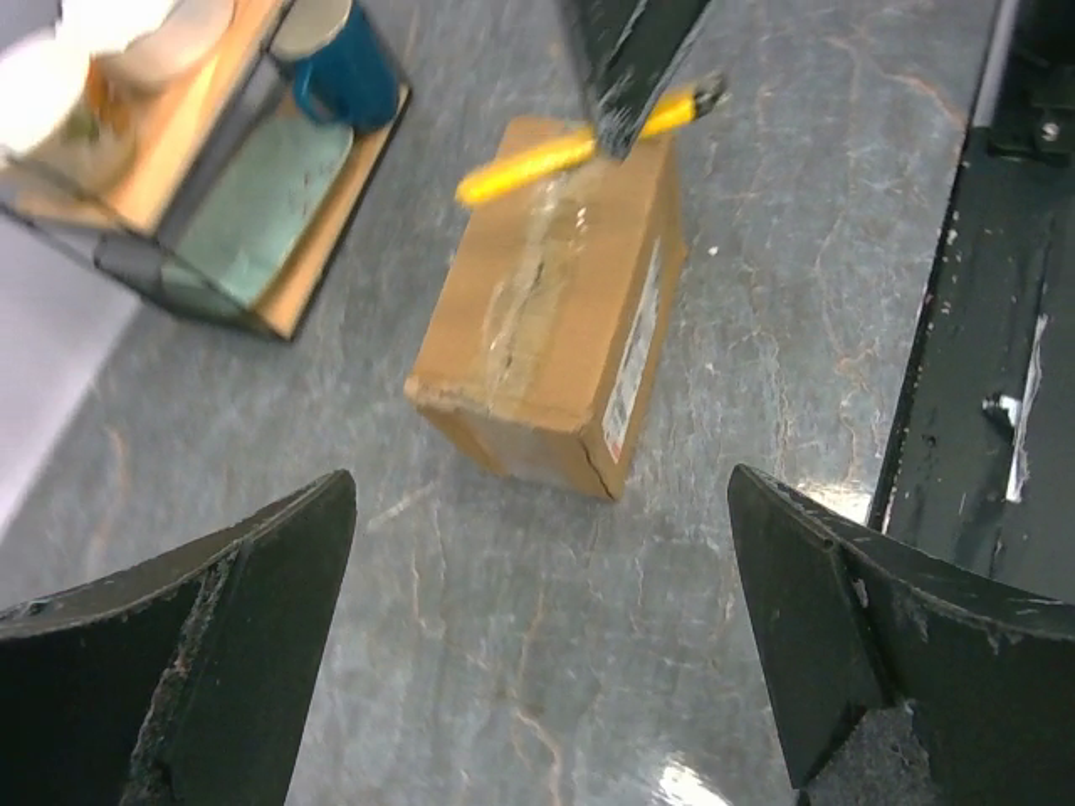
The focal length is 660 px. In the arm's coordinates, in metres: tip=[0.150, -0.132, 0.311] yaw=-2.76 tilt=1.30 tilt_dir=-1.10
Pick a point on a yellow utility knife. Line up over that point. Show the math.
Yellow utility knife: pixel (684, 104)
Spot straight below the gripper: (697, 616)
Gap right in the picture ≈ 0.039 m
Gap up in the picture ≈ 0.183 m
Picture right, in the arm's axes = (cos(yaw), sin(yaw)) = (cos(-2.76), sin(-2.76)) = (-0.928, -0.372)
Picture up, in the arm's axes = (-sin(yaw), cos(yaw)) = (0.372, -0.928)
Move = gap right · picture right + gap up · picture up = 0.039 · (-0.928, -0.372) + 0.183 · (0.372, -0.928) = (0.032, -0.184) m
Goal = tip + move = (0.150, -0.132) + (0.032, -0.184) = (0.182, -0.316) m
Distance to move = √(0.032² + (-0.184)²) = 0.187 m
Lined up already (within 0.02 m)? 0.187 ≥ 0.02, so no
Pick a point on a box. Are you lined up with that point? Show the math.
Box: pixel (534, 365)
Spot straight below the gripper: (697, 616)
Gap right in the picture ≈ -0.060 m
Gap up in the picture ≈ 0.120 m
Picture right, in the arm's axes = (cos(yaw), sin(yaw)) = (cos(-2.76), sin(-2.76)) = (-0.928, -0.372)
Picture up, in the arm's axes = (-sin(yaw), cos(yaw)) = (0.372, -0.928)
Move = gap right · picture right + gap up · picture up = -0.060 · (-0.928, -0.372) + 0.120 · (0.372, -0.928) = (0.100, -0.089) m
Goal = tip + move = (0.150, -0.132) + (0.100, -0.089) = (0.250, -0.221) m
Distance to move = √(0.100² + (-0.089)²) = 0.134 m
Lined up (within 0.02 m)? 0.134 ≥ 0.02, so no
